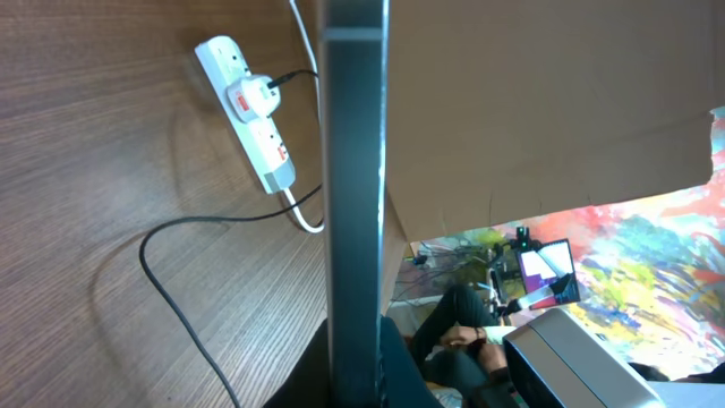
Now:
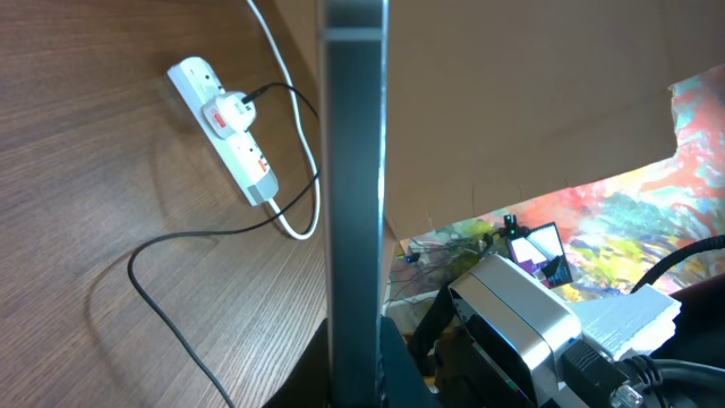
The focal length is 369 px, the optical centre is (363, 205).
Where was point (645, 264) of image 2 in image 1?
[657, 291]
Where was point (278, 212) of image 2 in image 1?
[292, 203]
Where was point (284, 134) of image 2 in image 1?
[306, 123]
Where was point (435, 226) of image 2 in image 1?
[448, 231]
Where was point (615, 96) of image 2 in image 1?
[652, 116]
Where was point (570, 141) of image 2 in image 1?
[598, 158]
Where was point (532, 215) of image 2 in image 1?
[546, 230]
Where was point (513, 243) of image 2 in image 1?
[523, 255]
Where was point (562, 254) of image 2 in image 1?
[572, 272]
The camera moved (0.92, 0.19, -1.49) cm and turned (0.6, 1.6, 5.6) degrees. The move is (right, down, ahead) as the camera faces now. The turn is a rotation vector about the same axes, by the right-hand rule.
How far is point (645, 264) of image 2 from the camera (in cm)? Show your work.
In image 1: (657, 291)
Lens distortion: small
Without the rotation = (657, 291) rotated by (-0.6, -1.6, -5.6) degrees = (648, 265)
Shift in x = 648 − 645 = 3 px, too small to triangulate
Depth by eye ≈ 242.2 cm
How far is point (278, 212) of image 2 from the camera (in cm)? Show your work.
In image 1: (292, 203)
Lens distortion: small
Without the rotation = (292, 203) rotated by (-0.6, -1.6, -5.6) degrees = (282, 214)
Shift in x = 282 − 278 = 4 px, too small to triangulate
Depth by eye ≈ 54.8 cm
